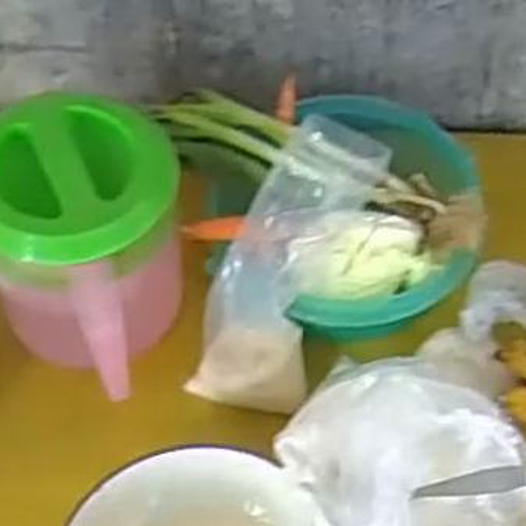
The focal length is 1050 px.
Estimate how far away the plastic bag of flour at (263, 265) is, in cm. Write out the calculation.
Edge pixels: (337, 122), (234, 406)
Physical size ≈ 19.6 cm
Apparent size = sqrt((337 - 234)^2 + (406 - 122)^2) = 302 px
Distance = focal length * physical size / apparent size = 1050 * 19.6 / 302 = 68.1 cm
